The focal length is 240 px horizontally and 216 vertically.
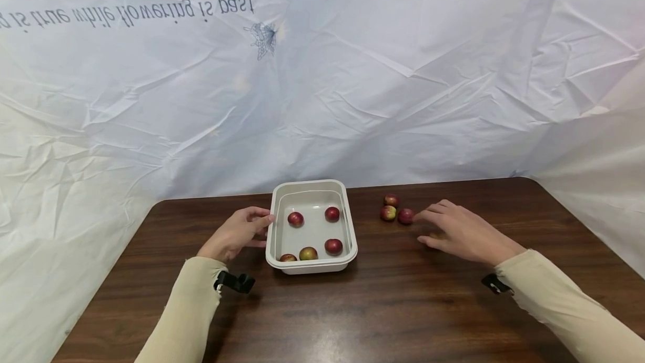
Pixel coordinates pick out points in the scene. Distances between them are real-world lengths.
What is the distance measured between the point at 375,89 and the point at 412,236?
341mm

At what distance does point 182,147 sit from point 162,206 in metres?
0.26

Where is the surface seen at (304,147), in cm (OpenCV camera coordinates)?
(-3.8, -8.2, 52.9)

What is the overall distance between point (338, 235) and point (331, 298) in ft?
0.47

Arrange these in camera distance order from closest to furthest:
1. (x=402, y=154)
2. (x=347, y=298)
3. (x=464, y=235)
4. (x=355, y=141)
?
(x=464, y=235) → (x=347, y=298) → (x=355, y=141) → (x=402, y=154)

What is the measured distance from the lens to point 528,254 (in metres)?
0.33

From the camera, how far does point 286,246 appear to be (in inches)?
19.96

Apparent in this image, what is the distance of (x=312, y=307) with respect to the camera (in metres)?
0.42

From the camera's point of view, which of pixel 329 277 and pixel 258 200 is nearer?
pixel 329 277

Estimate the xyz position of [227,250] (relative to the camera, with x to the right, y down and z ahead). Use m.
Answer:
(-0.150, 0.121, 0.384)

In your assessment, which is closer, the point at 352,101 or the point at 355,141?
the point at 352,101

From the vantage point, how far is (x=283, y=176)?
598 millimetres

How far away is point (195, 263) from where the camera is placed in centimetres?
35.1

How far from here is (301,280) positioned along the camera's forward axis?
463mm

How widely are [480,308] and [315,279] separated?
283mm

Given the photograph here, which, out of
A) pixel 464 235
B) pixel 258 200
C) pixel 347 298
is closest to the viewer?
pixel 464 235

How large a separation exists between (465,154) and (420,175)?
0.385 ft

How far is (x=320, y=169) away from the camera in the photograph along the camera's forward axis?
57.7 centimetres

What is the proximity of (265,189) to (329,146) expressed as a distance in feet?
0.73

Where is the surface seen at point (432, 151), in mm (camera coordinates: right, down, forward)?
(247, -74, 551)

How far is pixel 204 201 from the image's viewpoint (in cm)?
68.6

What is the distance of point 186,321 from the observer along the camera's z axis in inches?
12.62

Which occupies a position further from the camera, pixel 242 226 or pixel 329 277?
pixel 329 277
